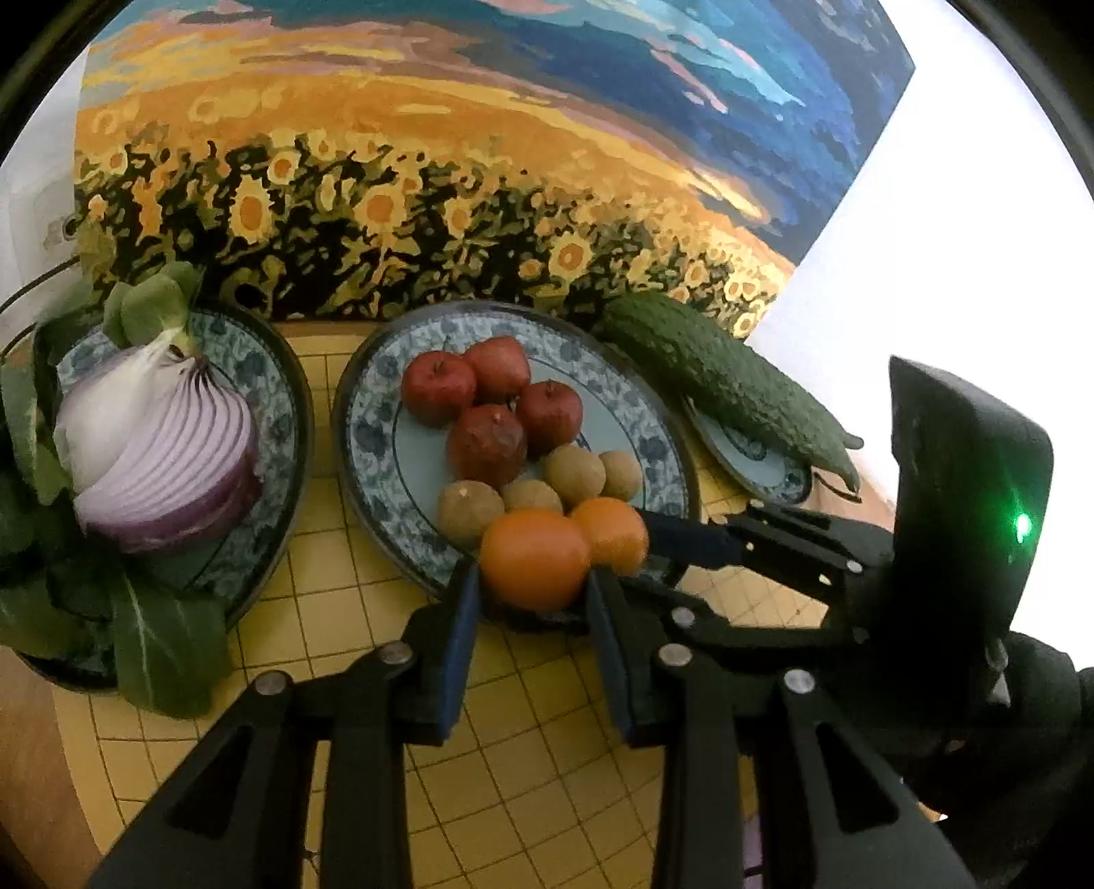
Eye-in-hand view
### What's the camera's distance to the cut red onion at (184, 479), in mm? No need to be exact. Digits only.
79

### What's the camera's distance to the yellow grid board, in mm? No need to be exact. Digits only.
115

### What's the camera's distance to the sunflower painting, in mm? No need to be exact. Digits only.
133

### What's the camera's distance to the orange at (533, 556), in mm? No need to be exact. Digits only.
114

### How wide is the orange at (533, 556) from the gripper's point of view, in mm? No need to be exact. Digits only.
32

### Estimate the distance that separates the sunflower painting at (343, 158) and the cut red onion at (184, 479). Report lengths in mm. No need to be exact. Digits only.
147

